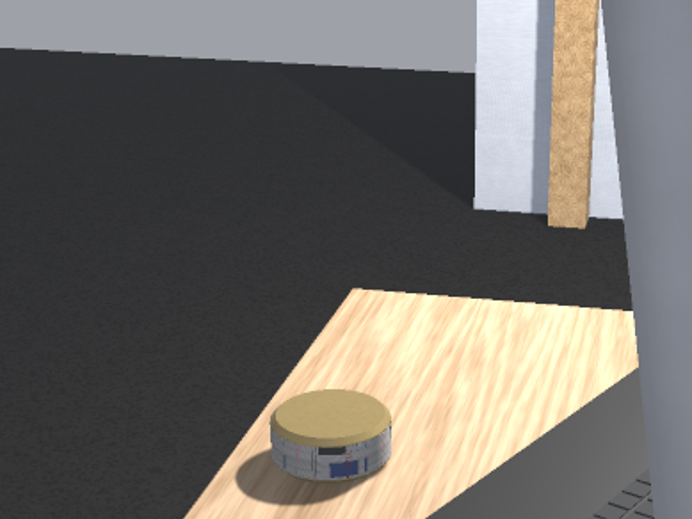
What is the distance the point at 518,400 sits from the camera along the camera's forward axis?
107.3cm

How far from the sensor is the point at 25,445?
2543 millimetres

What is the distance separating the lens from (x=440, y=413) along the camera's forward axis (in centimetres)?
105.7

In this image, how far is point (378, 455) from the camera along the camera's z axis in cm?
96.6

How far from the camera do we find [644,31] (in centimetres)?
43.2

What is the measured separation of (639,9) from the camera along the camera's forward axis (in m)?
0.430

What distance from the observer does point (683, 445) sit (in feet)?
1.649
